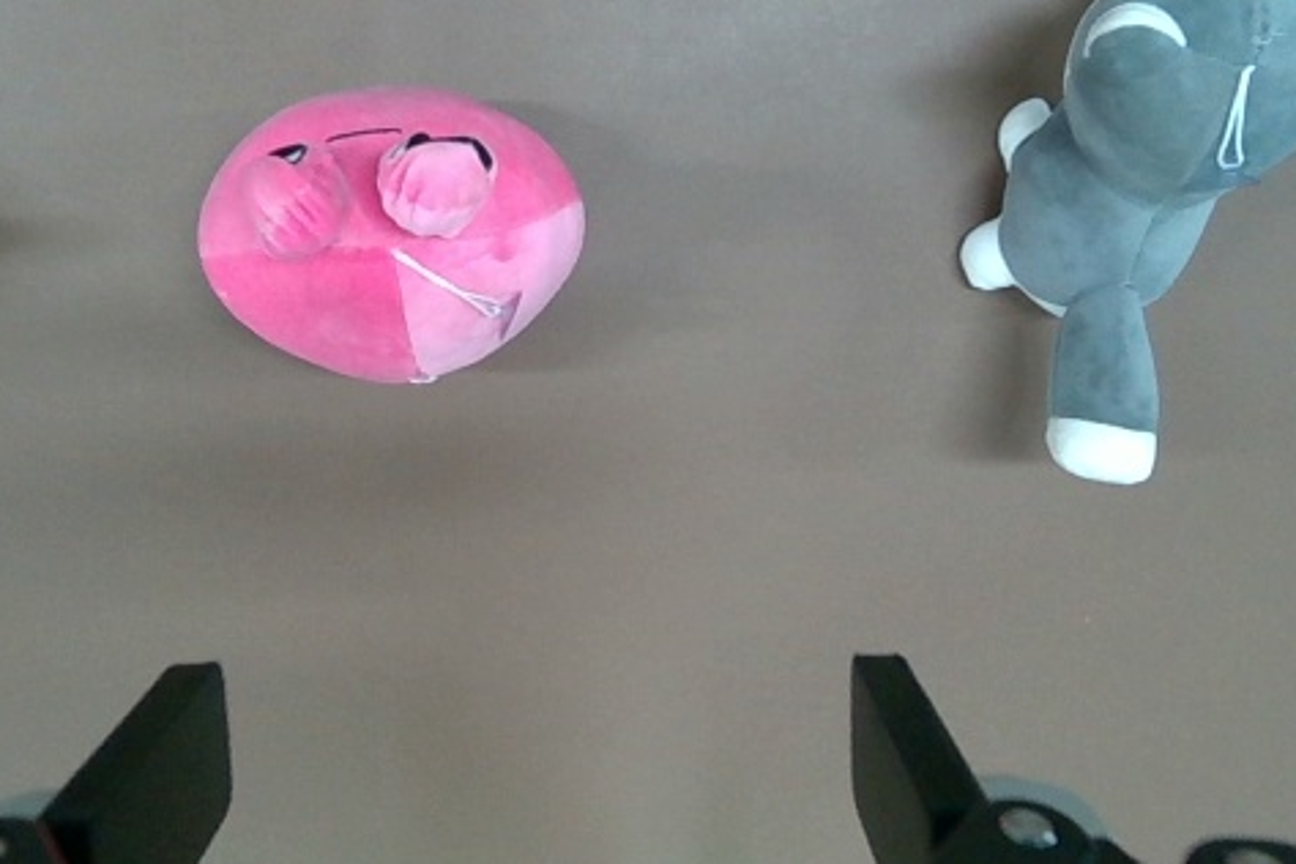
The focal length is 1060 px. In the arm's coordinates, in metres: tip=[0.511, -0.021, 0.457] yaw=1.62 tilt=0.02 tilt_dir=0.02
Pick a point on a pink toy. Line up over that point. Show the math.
Pink toy: at (389, 231)
Spot straight below the gripper: (584, 289)
Error right in the picture: about -0.082 m
Error up in the picture: about 0.047 m
Picture right, in the arm's axes = (cos(yaw), sin(yaw)) = (cos(1.62), sin(1.62)) = (-0.049, 0.999)
Picture up, in the arm's axes = (-sin(yaw), cos(yaw)) = (-0.999, -0.049)
Move = error right * picture right + error up * picture up = -0.082 * (-0.049, 0.999) + 0.047 * (-0.999, -0.049) = (-0.043, -0.084) m
Goal = tip + move = (0.511, -0.021) + (-0.043, -0.084) = (0.468, -0.105) m
Distance to move = sqrt((-0.043)^2 + (-0.084)^2) = 0.094 m
Lined up already (within 0.02 m)? 0.094 >= 0.02, so no
